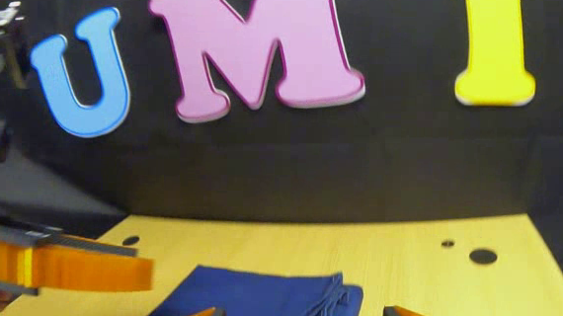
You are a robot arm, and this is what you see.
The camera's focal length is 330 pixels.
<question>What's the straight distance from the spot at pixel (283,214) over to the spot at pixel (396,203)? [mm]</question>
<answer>251</answer>
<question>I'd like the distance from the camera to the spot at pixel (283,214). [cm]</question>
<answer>69.8</answer>
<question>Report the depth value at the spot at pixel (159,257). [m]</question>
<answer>0.698</answer>
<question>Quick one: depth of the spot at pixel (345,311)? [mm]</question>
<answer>404</answer>
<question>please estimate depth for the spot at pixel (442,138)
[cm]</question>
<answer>49.4</answer>
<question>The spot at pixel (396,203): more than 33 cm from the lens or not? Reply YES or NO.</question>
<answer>YES</answer>
